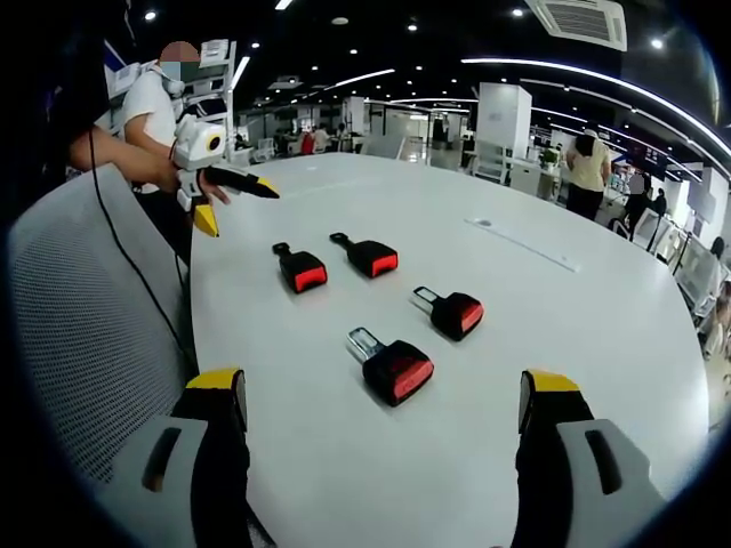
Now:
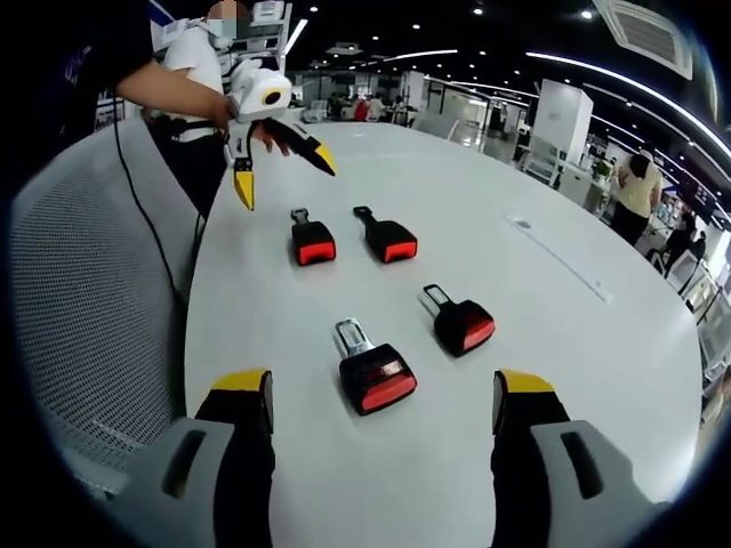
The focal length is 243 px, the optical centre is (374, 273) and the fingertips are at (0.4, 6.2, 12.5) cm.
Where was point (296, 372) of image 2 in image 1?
[320, 380]
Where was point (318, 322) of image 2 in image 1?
[326, 337]
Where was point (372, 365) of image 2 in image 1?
[393, 359]
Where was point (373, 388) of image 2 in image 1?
[399, 377]
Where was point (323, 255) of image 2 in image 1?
[316, 279]
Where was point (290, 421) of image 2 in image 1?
[325, 421]
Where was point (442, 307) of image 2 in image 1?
[434, 303]
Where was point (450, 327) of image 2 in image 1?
[445, 317]
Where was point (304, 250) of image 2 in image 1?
[299, 278]
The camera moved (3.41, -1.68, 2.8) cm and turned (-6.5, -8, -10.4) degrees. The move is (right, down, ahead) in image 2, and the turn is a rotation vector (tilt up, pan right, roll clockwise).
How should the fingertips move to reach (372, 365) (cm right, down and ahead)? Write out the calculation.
Same point in image 1: (393, 359)
Lens distortion: small
Without the rotation = (393, 359) rotated by (6.5, 8, 10.4) degrees = (413, 335)
Parallax in x = 413 − 372 = 41 px
Pixels from centre = 413 − 374 = 39 px
Depth = (focal length × move right − pixels from centre × move ahead) ÷ parallax = (243 × 3.41 − 39 × 2.8) ÷ 41 = (828.63 − 109.2) ÷ 41 = 719.43 ÷ 41 = 17.5 cm
Right of the camera ≈ -0.1 cm
Down from the camera ≈ 7.1 cm
From the fingertips = (right, down, depth) − fingertips = (-0.1, 7.1, 17.5) − (0.4, 6.2, 12.5) = (-0.5, 0.9, 5.0) cm
Between the fingers? no
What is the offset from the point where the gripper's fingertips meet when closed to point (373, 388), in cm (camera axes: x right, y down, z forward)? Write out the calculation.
Same point in image 1: (399, 377)
Lens distortion: small
Without the rotation = (399, 377) rotated by (6.5, 8, 10.4) degrees = (416, 353)
Parallax in x = 416 − 373 = 43 px
Pixels from centre = 416 − 374 = 42 px
Depth = (focal length × move right − pixels from centre × move ahead) ÷ parallax = (243 × 3.41 − 42 × 2.8) ÷ 43 = (828.63 − 117.6) ÷ 43 = 711.03 ÷ 43 = 16.5 cm
Right of the camera ≈ -0.1 cm
Down from the camera ≈ 8.5 cm
From the fingertips = (right, down, depth) − fingertips = (-0.1, 8.5, 16.5) − (0.4, 6.2, 12.5) = (-0.5, 2.3, 4.0) cm
Between the fingers? no
